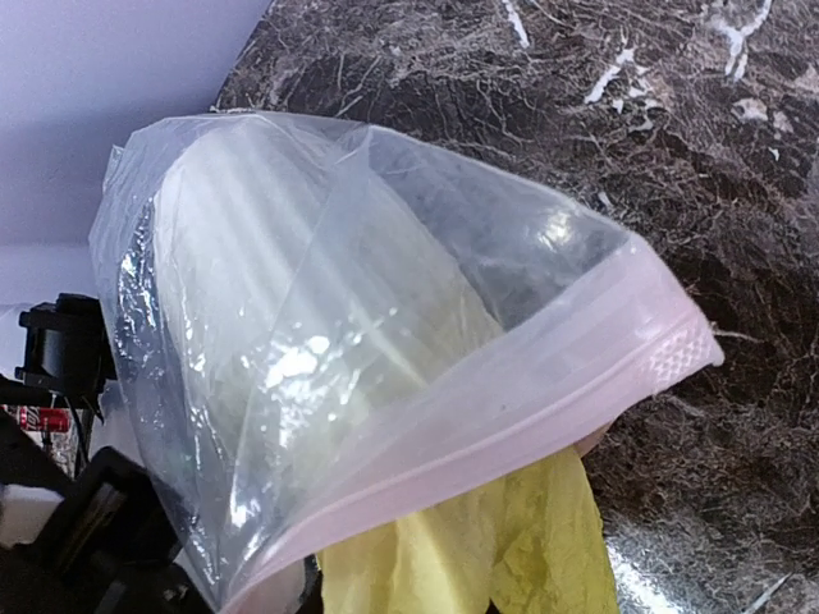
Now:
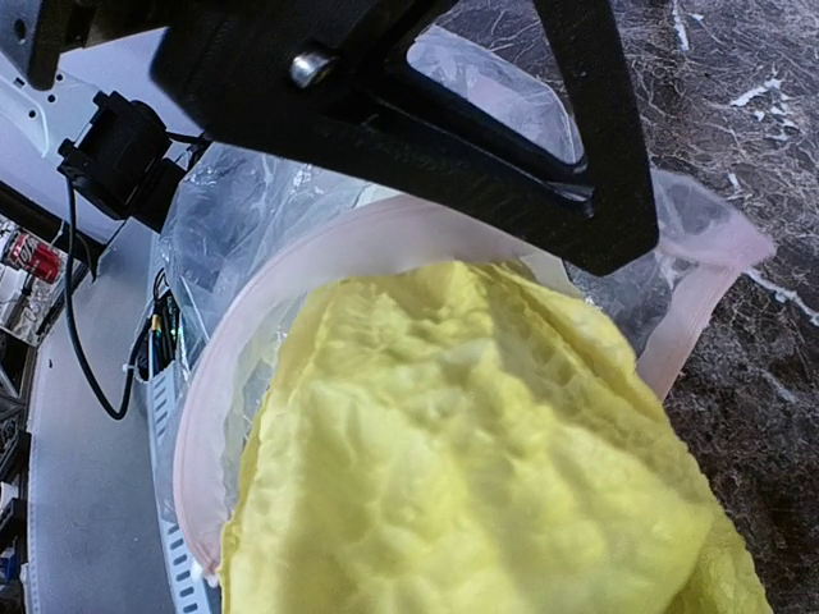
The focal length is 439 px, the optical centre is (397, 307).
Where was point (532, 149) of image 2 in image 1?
moved
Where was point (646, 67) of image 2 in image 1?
[492, 84]
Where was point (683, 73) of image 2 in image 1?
[530, 79]
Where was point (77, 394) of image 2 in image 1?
hidden
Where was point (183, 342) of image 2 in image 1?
hidden
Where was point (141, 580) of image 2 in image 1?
out of view
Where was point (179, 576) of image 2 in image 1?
out of view
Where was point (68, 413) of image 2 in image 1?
hidden
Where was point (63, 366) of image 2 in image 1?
hidden
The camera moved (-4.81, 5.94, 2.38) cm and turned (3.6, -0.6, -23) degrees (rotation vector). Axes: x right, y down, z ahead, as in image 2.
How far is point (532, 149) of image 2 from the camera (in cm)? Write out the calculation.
Same point in image 1: it moved, so can't triangulate
Depth ≈ 8.5 cm
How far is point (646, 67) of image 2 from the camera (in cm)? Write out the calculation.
Same point in image 1: (492, 84)
Lens distortion: too large to triangulate
Depth ≈ 19.7 cm
